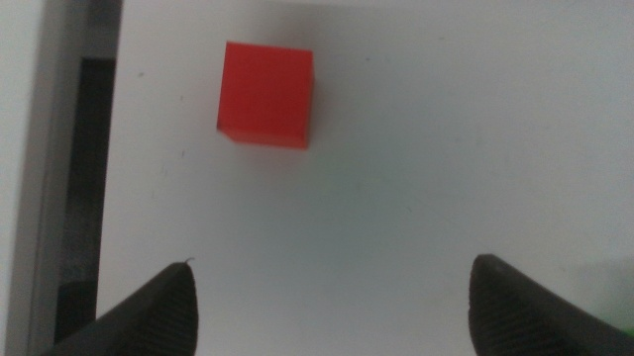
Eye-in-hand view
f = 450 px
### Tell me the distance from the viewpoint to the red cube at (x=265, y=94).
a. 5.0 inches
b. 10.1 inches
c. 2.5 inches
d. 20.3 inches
b

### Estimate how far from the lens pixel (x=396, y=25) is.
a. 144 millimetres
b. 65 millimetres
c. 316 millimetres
c

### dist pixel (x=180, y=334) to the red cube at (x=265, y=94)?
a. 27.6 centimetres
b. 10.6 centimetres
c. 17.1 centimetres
c

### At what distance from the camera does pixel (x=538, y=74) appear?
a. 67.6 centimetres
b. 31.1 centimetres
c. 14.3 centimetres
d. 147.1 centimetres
b

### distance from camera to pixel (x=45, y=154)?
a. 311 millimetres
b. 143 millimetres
a

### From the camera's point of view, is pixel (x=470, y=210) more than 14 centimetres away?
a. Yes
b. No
a

